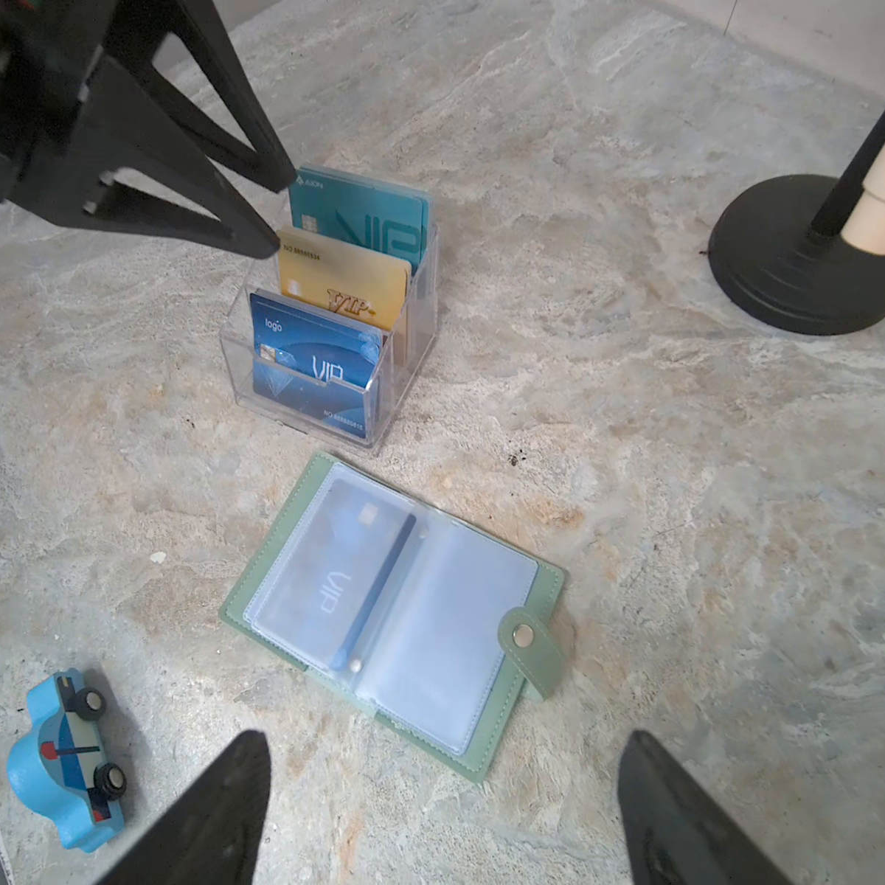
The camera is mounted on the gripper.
**Question:** To set a sponge in the opposite half of the image from the blue toy car, should the robot put it in the right or left half?
**Answer:** Right

**Question:** To find the blue toy car in the image after spotting the pale blue credit card at (334, 576), should I look left or right?
**Answer:** Left

